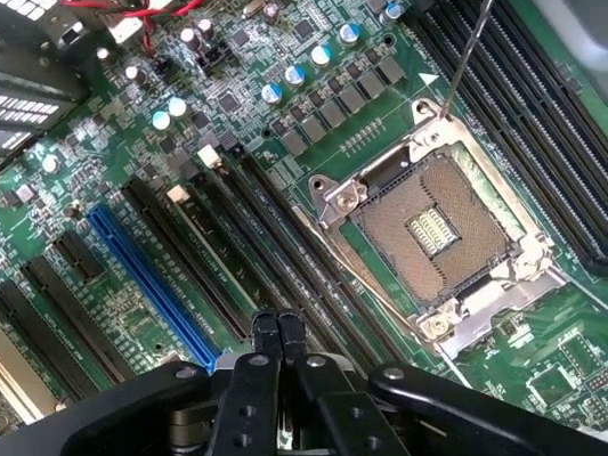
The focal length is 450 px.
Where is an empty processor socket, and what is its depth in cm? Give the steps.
Position in the image: (437, 229)
Edges: (396, 179), (470, 284)
Span in pixels = √((470 − 396)² + (284 − 179)²) = 128 px
Physical span ≈ 5.8 cm
Depth = focal length × physical span ÷ span in pixels = 450 × 5.8 ÷ 128 = 20.4 cm
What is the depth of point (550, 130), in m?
0.19
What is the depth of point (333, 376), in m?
0.10
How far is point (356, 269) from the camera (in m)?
0.20
